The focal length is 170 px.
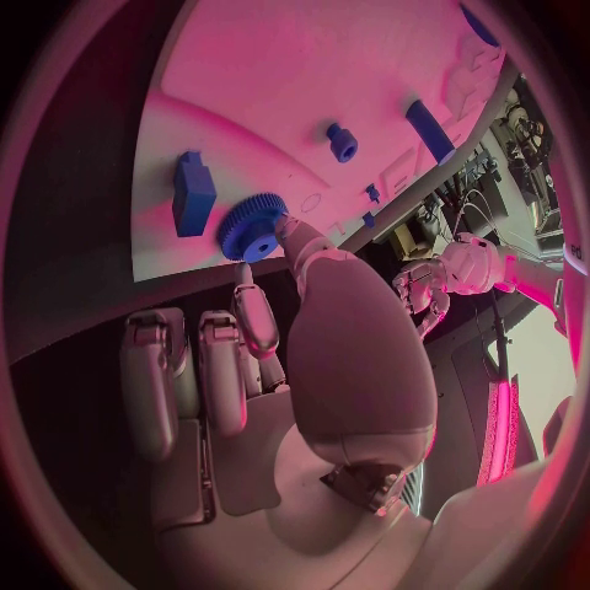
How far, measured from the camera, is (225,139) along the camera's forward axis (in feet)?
0.205

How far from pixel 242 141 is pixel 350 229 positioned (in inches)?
11.62

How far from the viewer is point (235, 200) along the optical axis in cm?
10.3

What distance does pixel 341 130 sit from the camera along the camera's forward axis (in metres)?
0.067

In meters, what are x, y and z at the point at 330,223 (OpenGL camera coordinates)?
(0.058, 0.085, -0.232)

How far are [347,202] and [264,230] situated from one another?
0.138 metres

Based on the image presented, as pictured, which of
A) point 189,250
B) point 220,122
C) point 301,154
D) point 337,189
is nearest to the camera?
point 220,122

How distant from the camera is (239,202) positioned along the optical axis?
0.105 meters

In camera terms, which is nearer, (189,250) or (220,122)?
(220,122)

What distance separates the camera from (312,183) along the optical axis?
0.428ft

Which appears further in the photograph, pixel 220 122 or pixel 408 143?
pixel 408 143

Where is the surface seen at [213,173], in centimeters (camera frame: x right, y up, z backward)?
(-4.2, 5.3, -7.5)

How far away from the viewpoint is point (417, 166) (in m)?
0.176

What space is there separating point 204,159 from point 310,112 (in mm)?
54

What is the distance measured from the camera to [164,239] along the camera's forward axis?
91 millimetres

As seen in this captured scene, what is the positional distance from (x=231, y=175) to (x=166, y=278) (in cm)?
10.5

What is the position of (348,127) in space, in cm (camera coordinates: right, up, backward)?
(3.6, 8.4, -7.9)

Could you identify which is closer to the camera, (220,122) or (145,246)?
(220,122)

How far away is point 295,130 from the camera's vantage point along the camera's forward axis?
6.5cm

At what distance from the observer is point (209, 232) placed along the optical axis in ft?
0.374

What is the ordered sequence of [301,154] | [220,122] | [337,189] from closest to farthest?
[220,122]
[301,154]
[337,189]

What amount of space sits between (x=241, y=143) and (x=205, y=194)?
0.034 metres
